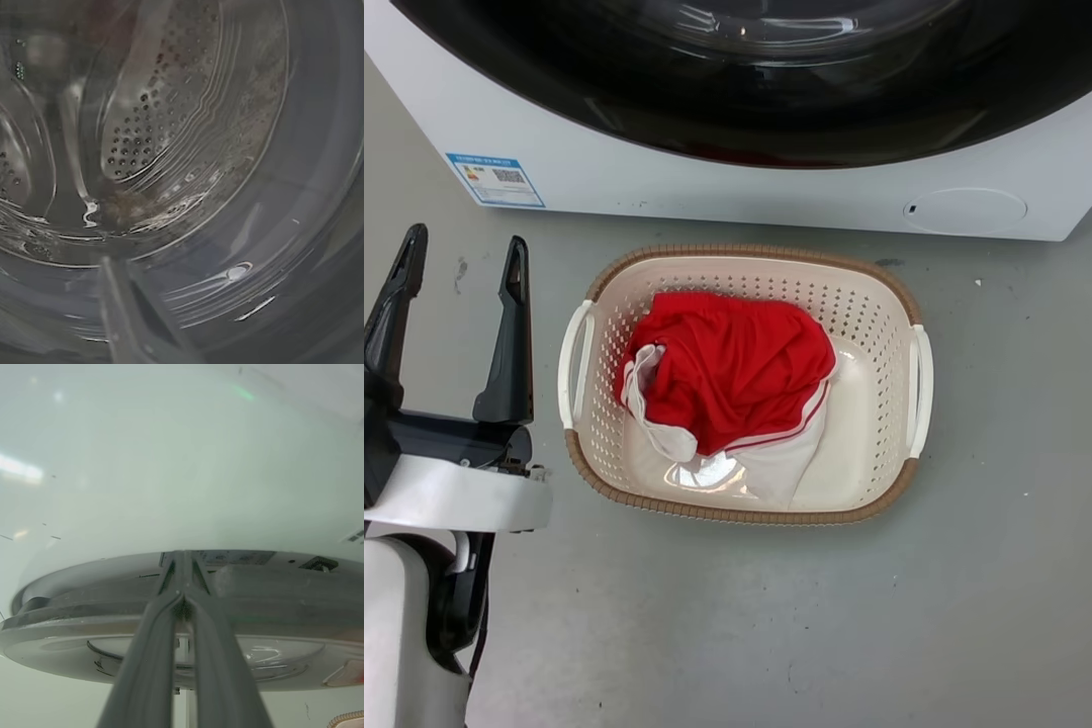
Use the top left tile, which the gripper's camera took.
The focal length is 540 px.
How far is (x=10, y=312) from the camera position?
0.369m

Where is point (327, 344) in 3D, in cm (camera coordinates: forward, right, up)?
(42.1, 10.1, -11.7)

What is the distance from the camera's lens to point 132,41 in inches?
14.88

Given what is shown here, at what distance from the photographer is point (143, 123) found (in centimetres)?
40.9

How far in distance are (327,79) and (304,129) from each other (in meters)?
0.039

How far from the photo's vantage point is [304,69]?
16.08 inches

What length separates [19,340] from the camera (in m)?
0.363

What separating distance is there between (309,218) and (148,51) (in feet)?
0.550

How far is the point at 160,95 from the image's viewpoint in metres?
0.404

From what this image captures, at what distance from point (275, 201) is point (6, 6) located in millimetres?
242

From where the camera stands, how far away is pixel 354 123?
1.338 feet

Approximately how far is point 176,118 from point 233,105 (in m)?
0.040

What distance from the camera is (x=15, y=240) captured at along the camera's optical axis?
39.3cm

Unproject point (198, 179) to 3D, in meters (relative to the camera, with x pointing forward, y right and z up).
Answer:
(0.440, 0.011, 0.001)

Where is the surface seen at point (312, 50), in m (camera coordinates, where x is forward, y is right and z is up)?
(0.400, 0.079, 0.084)

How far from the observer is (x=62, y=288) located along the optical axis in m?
0.408

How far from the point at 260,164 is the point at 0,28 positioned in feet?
0.707

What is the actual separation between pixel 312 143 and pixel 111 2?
0.174 meters

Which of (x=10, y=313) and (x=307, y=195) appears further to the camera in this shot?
(x=307, y=195)
